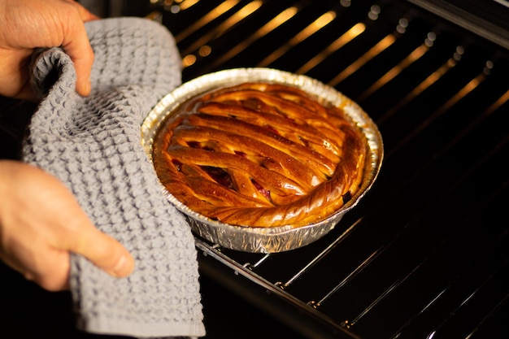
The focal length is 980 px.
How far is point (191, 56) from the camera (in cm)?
120.2
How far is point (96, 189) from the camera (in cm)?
83.5
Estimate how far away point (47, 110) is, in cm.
86.0
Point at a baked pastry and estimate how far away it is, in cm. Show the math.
Position in the image: (259, 155)
Edges: (154, 149), (363, 162)
Size in the image = √((363 - 154)² + (162 - 149)²) = 209 px
Physical size ≈ 19.5 cm
Depth = focal length · physical size / size in the image = 980 · 19.5 / 209 = 91.4 cm
